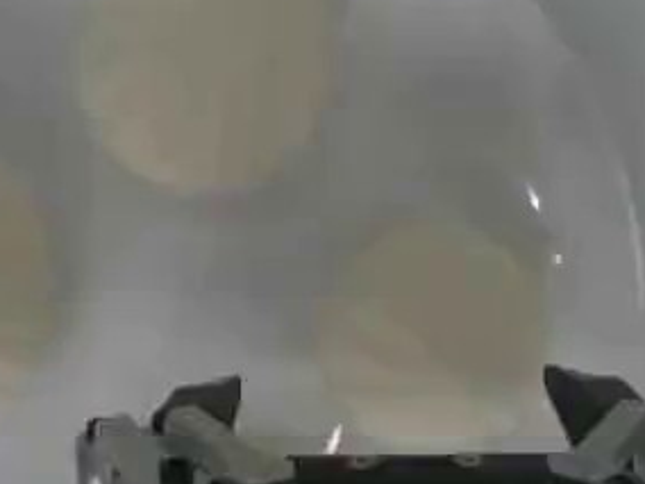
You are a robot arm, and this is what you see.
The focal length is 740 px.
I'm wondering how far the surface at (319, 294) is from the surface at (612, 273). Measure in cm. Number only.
11.2
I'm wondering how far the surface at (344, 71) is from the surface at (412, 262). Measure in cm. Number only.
7.0
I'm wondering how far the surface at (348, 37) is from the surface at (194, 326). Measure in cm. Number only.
10.9
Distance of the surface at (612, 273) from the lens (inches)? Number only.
10.8
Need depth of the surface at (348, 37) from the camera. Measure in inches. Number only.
9.8
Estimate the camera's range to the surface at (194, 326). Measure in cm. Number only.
24.5
